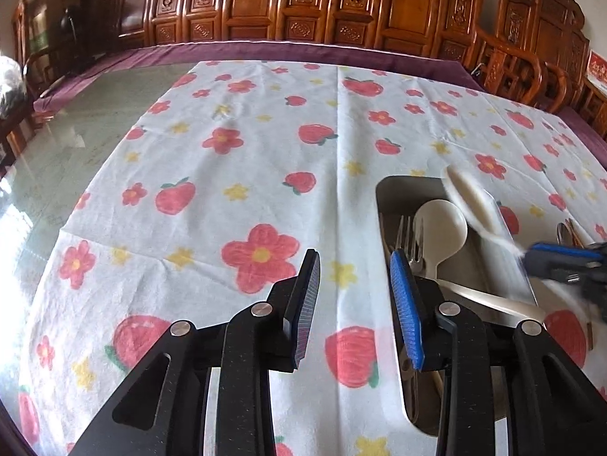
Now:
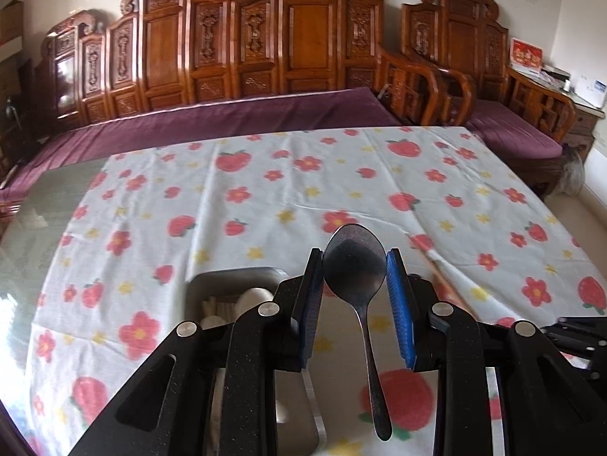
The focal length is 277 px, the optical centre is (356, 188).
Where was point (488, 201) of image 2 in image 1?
[592, 183]
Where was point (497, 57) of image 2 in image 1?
[576, 64]
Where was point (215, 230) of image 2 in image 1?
[364, 145]
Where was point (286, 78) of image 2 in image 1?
[381, 35]
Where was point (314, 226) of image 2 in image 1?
[470, 163]
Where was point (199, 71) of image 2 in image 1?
[292, 9]
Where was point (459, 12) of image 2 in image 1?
[550, 13]
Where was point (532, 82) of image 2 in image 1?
[605, 96]
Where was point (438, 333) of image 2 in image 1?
on the gripper
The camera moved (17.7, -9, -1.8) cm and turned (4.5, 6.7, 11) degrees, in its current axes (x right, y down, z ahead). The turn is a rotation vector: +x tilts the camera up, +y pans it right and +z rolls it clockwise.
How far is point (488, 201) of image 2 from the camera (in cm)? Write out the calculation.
In image 1: (592, 183)
Lens distortion: too large to triangulate
Depth ~ 50.2 cm
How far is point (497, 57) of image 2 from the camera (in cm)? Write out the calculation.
In image 1: (576, 64)
Lens distortion: too large to triangulate
Depth ~ 133.0 cm
